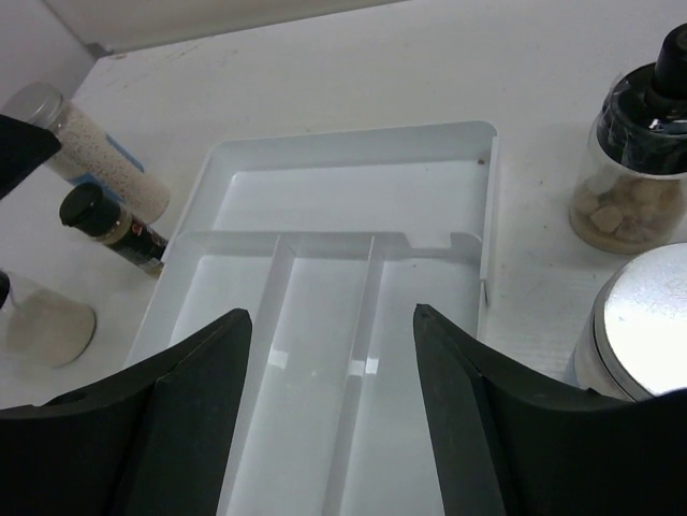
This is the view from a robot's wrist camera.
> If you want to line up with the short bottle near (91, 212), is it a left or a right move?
left
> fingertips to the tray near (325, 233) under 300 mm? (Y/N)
Y
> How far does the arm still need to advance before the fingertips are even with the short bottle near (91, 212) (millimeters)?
164 mm
